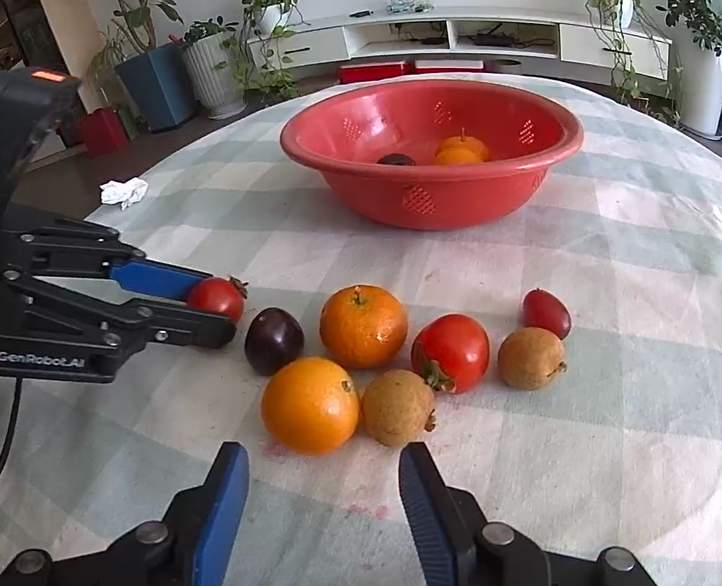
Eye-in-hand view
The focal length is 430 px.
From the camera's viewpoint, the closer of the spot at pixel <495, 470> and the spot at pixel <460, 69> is the spot at pixel <495, 470>.
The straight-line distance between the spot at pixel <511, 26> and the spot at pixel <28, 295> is 2.27 metres.
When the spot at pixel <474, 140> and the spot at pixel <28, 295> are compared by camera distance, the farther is the spot at pixel <474, 140>.
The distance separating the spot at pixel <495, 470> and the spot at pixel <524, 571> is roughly 0.08 metres.
